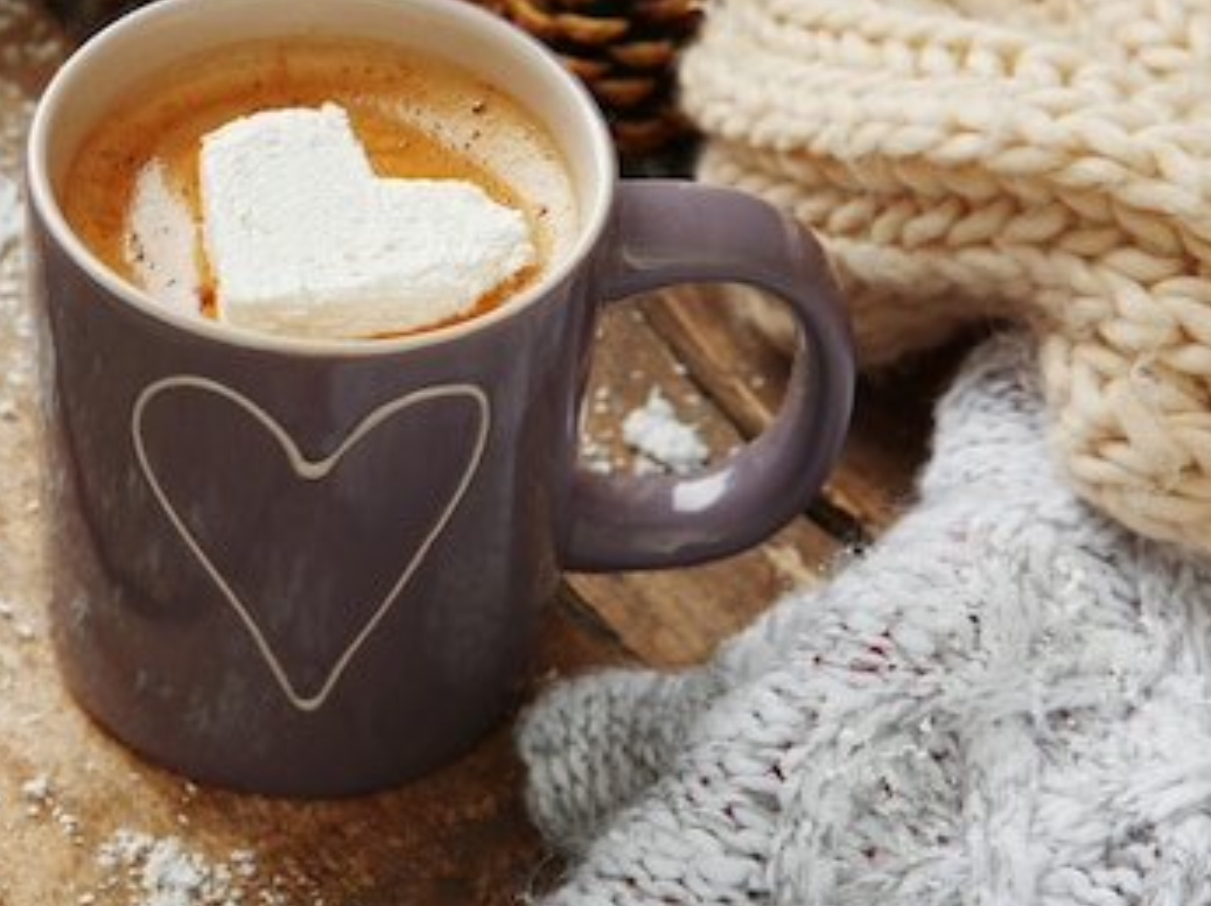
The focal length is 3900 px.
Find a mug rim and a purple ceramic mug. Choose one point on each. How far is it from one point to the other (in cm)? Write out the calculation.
Mug rim: pixel (327, 1), depth ≈ 58.7 cm
Purple ceramic mug: pixel (372, 459), depth ≈ 54.4 cm
Difference in the image plane ≈ 6.9 cm
Depth difference = 58.7 - 54.4 = 4.3 cm
Distance = √(difference in the image plane² + depth difference²) = √(6.9² + 4.3²) = 8.1 cm
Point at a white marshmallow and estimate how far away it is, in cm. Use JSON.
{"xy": [344, 232], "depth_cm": 55.1}
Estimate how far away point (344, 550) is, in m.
0.556
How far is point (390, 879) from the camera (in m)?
0.587
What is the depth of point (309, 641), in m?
0.569
